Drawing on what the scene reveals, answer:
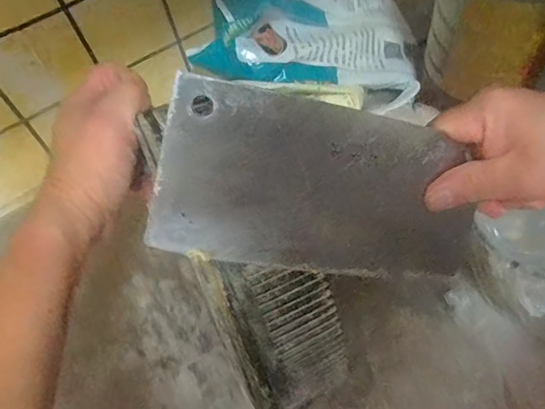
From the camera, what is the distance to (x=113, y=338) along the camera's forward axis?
51.9 centimetres

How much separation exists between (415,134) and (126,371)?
39.0 centimetres

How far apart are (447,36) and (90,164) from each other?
39.3 centimetres

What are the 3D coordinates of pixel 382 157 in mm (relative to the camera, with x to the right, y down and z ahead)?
(61, -26, 257)

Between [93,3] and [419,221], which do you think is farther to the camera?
[93,3]

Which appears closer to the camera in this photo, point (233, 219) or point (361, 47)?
point (233, 219)

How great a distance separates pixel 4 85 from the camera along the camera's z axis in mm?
512

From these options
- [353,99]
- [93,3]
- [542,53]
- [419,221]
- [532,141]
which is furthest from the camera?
[353,99]

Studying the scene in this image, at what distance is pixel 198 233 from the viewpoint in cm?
24.8

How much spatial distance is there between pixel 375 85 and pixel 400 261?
36.6 cm

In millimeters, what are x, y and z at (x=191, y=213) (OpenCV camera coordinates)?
(-40, 5, 244)

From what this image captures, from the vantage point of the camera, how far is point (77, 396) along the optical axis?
1.610 ft

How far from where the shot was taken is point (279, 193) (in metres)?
0.252

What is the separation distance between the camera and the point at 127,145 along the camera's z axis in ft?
0.937

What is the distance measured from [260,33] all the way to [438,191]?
37.1cm

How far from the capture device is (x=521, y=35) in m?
0.428

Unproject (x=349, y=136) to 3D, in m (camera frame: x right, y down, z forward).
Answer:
(0.041, -0.036, 0.249)

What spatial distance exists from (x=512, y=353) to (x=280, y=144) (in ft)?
1.092

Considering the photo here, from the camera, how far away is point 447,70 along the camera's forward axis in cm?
51.5

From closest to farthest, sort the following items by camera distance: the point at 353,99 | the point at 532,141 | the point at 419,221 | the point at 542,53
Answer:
1. the point at 532,141
2. the point at 419,221
3. the point at 542,53
4. the point at 353,99

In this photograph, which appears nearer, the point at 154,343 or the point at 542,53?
the point at 542,53

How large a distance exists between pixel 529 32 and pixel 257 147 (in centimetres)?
33.5

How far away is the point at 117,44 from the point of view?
0.561 m
